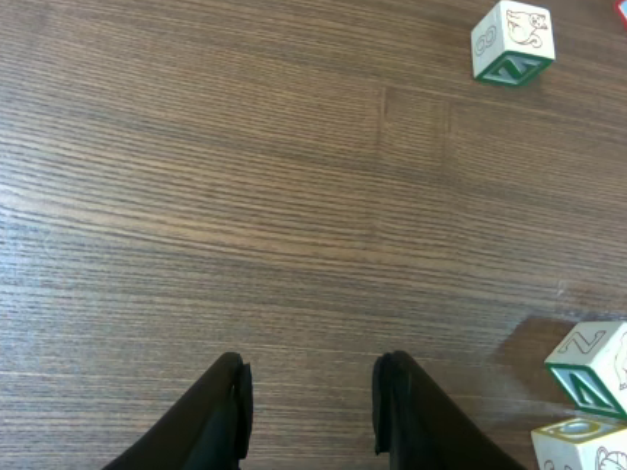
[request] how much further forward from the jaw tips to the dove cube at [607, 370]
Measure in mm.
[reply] 78 millimetres
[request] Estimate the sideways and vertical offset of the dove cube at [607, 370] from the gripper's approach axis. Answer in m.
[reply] right by 0.123 metres; down by 0.077 metres
